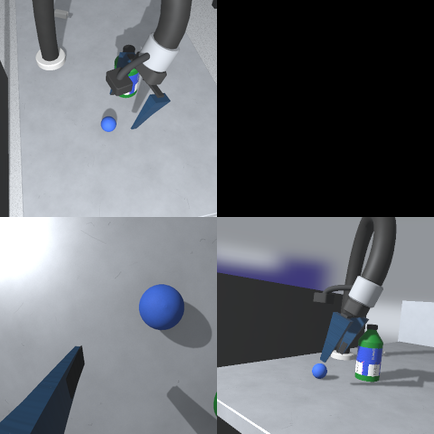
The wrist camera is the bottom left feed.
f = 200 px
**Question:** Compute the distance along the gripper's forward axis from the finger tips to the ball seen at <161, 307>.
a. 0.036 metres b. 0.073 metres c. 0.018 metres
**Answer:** a. 0.036 metres

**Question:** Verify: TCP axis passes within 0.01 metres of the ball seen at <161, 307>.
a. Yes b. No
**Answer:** b. No

